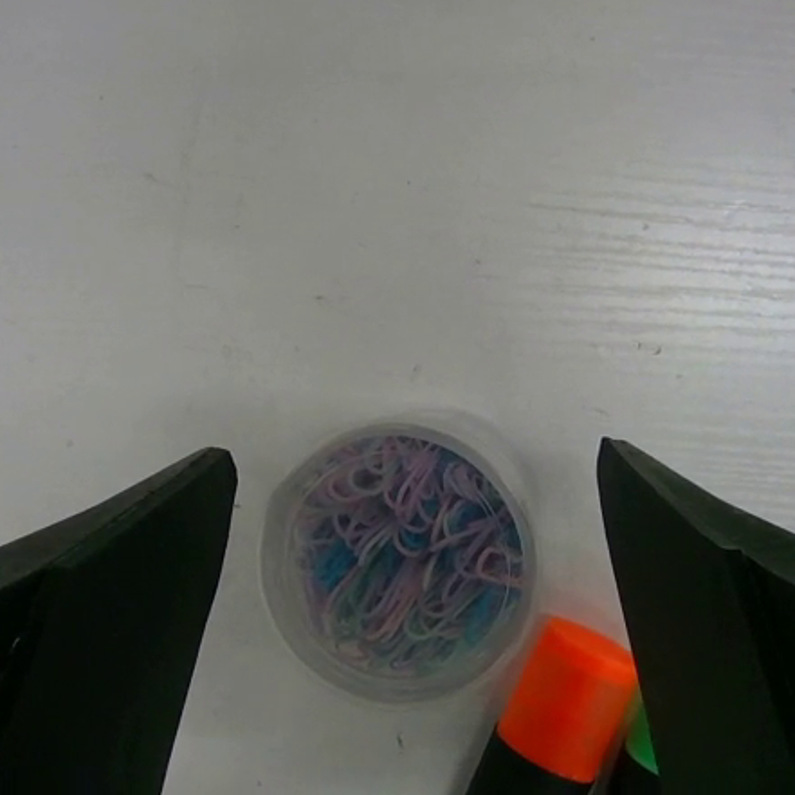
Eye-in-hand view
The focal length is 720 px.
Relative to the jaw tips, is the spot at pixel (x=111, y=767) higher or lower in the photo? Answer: lower
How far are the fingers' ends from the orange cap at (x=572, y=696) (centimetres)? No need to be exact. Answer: 8 centimeters
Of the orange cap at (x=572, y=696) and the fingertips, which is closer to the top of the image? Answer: the fingertips
